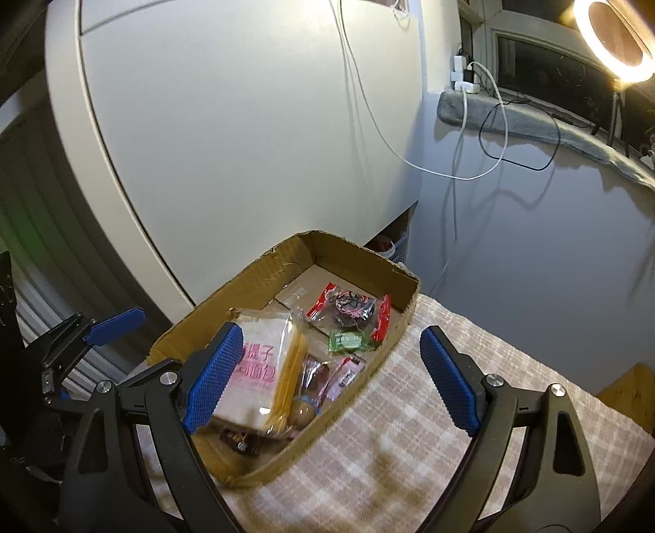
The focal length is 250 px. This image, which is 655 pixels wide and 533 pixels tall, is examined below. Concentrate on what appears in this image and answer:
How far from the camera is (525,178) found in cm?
42.1

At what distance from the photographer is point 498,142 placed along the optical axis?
42.6 cm

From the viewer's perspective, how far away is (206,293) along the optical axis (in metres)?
0.323

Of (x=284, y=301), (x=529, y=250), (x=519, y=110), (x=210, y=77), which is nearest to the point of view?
(x=210, y=77)

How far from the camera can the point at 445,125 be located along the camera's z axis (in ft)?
1.643

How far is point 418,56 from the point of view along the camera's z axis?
16.32 inches

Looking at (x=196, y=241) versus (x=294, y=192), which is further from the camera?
(x=294, y=192)

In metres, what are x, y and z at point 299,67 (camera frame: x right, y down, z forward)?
(-0.040, -0.256, 0.264)

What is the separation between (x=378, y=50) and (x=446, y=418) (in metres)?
0.548

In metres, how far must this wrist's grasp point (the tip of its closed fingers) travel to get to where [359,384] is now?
0.110

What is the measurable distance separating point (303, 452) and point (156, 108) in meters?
0.360

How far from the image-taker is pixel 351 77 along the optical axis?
33.1 cm

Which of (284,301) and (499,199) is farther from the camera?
(499,199)

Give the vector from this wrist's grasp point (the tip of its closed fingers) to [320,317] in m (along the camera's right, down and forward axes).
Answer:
(-0.011, 0.030, 0.154)

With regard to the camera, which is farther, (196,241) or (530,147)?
(530,147)

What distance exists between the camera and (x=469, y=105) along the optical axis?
1.378 feet

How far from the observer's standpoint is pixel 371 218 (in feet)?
1.826

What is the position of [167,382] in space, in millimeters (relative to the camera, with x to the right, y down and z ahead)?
(-55, 42, 65)

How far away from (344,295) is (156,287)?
0.746ft

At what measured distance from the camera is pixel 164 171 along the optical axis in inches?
8.50

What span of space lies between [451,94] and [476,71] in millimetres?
229

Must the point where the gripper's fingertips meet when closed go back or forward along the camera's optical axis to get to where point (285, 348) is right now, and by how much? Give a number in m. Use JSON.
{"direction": "forward", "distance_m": 0.060}

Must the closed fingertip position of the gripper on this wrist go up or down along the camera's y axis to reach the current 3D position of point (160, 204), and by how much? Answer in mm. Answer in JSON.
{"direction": "up", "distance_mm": 96}

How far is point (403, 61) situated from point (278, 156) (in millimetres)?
357

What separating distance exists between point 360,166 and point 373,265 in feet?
0.818

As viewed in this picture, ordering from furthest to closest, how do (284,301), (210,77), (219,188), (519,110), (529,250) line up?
(529,250) → (519,110) → (284,301) → (219,188) → (210,77)

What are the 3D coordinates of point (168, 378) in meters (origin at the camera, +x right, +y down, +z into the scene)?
(-0.056, 0.041, 0.067)
